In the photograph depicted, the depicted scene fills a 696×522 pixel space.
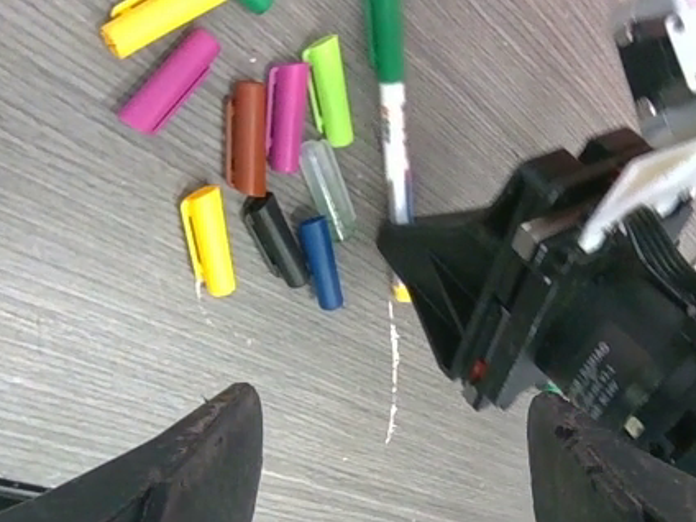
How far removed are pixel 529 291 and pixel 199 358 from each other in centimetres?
14.4

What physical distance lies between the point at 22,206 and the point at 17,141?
0.021 meters

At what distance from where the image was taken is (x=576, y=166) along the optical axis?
0.214 metres

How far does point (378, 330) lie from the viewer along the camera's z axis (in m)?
0.341

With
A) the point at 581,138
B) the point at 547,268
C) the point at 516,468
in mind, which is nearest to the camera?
the point at 547,268

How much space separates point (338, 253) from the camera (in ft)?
1.035

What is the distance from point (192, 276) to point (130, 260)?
0.083 feet

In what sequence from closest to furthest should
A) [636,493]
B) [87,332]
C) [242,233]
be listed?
1. [636,493]
2. [87,332]
3. [242,233]

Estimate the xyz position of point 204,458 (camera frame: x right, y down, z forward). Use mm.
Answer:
(-21, 29, 103)

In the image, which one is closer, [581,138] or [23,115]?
[23,115]

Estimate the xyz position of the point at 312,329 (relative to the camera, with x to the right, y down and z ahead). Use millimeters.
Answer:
(-15, 31, 320)

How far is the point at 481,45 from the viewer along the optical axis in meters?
0.326

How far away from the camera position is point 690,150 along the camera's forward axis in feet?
0.582

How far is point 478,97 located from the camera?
334mm

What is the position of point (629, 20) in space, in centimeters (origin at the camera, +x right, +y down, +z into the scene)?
(7.2, -6.1, 17.9)

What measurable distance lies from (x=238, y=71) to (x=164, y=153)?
4.1cm

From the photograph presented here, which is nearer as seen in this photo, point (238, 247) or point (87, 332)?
point (87, 332)

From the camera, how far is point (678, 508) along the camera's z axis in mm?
77

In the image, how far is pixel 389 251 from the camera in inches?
12.12

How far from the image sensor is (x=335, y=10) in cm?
28.3

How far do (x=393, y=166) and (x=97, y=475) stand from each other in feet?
0.748

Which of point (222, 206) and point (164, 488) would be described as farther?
point (222, 206)

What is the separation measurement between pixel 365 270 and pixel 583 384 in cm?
13.2
